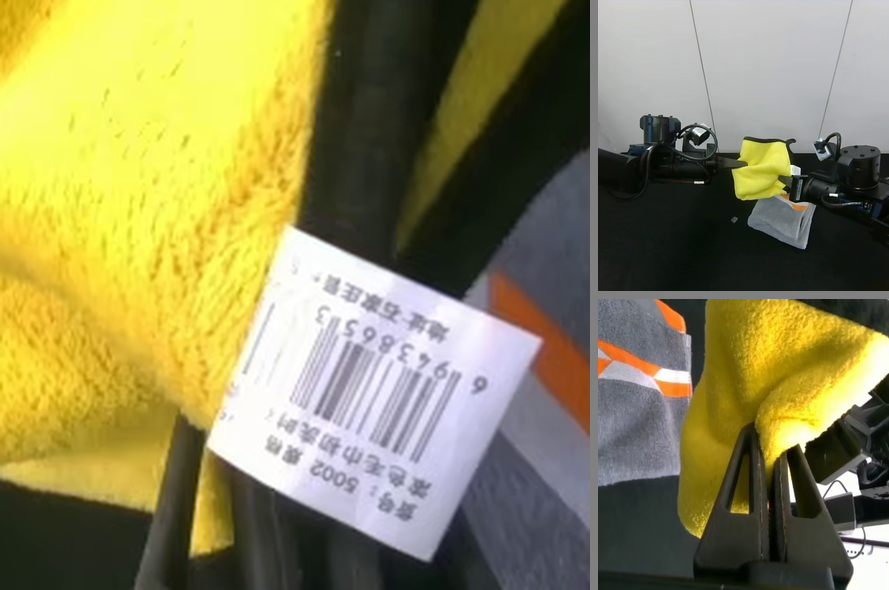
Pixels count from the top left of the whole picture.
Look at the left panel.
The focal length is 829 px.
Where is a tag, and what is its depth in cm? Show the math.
Location: (385, 390)
Endpoints: (248, 343), (485, 453)
Apparent span = sqrt((485 - 248)^2 + (453 - 343)^2) = 261 px
True span: about 2.5 cm
Depth = focal length * true span / apparent span = 829 * 2.5 / 261 = 7.9 cm
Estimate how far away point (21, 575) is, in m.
0.341
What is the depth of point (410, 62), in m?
0.083
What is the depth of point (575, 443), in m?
0.208
